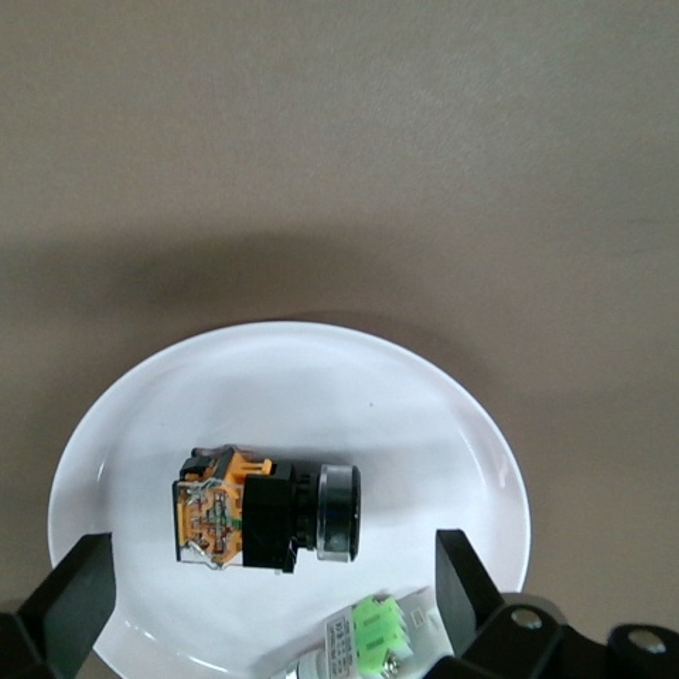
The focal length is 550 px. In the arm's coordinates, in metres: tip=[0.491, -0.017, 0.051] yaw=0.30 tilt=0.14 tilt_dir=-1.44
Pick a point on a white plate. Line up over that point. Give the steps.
White plate: at (286, 389)
Going straight down, the gripper lands at: (280, 487)
Gap right in the picture: about 0.001 m
Gap up in the picture: about 0.028 m
Picture right, in the arm's axes = (cos(yaw), sin(yaw)) = (cos(0.30), sin(0.30)) = (0.955, 0.296)
Picture up, in the arm's axes = (-sin(yaw), cos(yaw)) = (-0.296, 0.955)
Move = gap right * picture right + gap up * picture up = 0.001 * (0.955, 0.296) + 0.028 * (-0.296, 0.955) = (-0.007, 0.027) m
New position = tip + move = (0.491, -0.017) + (-0.007, 0.027) = (0.484, 0.010) m
Distance to move = sqrt((-0.007)^2 + 0.027^2) = 0.028 m
Lined up before moving (within 0.02 m)? 0.028 >= 0.02, so no
